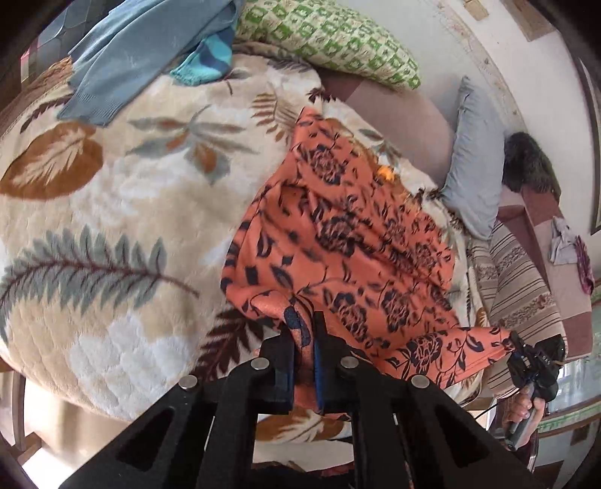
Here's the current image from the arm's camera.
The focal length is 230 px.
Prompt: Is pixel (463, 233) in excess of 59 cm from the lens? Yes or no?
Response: yes

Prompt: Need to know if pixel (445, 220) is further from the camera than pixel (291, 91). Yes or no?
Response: yes

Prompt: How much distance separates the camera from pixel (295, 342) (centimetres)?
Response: 10.0 cm

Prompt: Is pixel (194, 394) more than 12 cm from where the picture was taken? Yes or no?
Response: no

